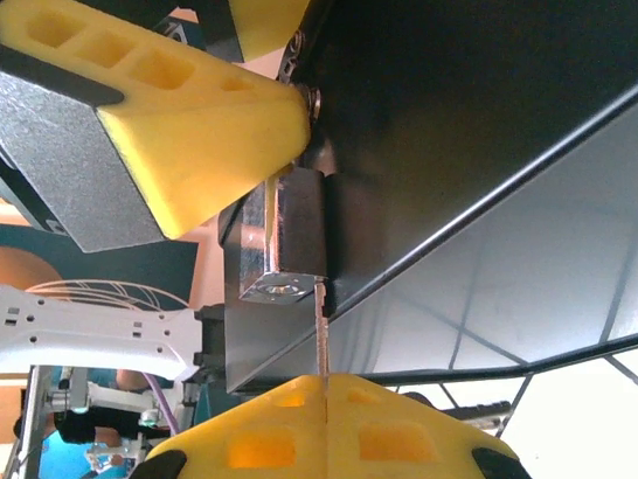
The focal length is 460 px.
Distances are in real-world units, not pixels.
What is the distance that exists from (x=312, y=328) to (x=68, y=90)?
0.077m

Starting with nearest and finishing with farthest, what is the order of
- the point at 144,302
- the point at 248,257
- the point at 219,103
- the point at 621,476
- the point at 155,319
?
the point at 219,103 < the point at 248,257 < the point at 621,476 < the point at 155,319 < the point at 144,302

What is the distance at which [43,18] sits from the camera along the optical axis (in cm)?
9.1

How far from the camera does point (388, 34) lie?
0.088 metres

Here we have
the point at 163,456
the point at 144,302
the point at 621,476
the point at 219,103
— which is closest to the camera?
the point at 163,456

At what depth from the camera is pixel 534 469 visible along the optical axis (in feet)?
0.842

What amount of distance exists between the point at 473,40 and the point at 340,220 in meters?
0.048

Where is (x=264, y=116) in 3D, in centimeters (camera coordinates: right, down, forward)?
(-1.1, -2.5, 9.4)

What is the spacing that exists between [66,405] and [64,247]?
0.463 metres

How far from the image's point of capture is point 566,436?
0.241m

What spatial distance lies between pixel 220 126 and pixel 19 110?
0.122 ft

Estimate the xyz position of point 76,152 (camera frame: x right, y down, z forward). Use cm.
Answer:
(-4.8, -1.7, 9.0)

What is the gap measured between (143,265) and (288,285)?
745mm

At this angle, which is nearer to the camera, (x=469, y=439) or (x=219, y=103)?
(x=469, y=439)

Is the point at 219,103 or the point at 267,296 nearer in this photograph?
the point at 219,103

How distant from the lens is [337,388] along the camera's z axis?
8.2 cm

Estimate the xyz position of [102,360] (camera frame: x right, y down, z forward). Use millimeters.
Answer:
(-208, 116, 441)

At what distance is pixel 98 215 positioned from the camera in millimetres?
105

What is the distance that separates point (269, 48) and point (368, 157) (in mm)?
100

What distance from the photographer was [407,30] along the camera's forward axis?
8.3cm

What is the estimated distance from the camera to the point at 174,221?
0.327 ft

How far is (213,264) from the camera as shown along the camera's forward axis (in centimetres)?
83.7

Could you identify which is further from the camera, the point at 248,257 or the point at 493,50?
the point at 248,257
